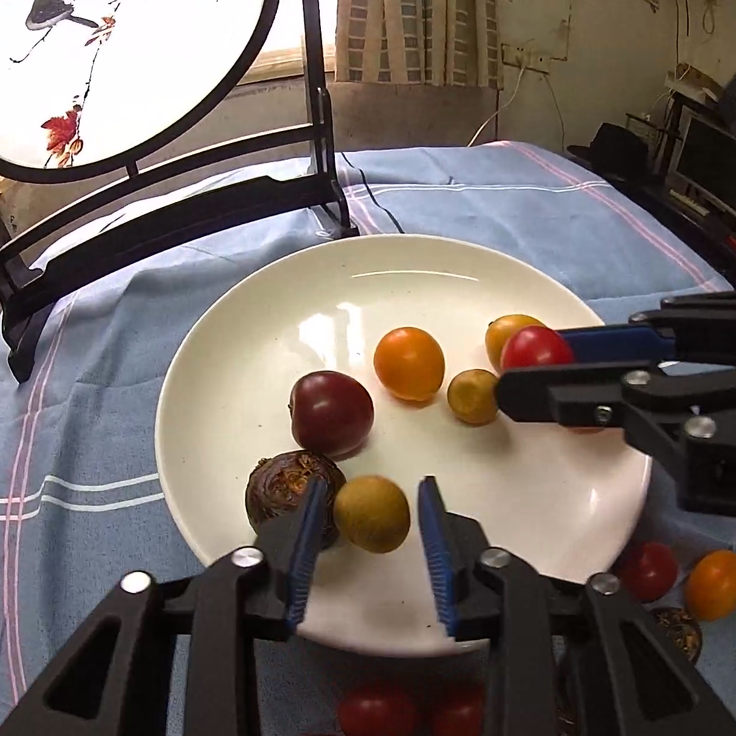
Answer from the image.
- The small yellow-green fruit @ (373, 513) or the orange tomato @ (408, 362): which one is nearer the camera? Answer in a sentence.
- The small yellow-green fruit is in front.
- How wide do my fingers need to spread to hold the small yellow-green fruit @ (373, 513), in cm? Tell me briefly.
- Around 2.4 cm, I'd say.
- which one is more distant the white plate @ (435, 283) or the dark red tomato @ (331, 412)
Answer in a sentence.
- The white plate is deeper.
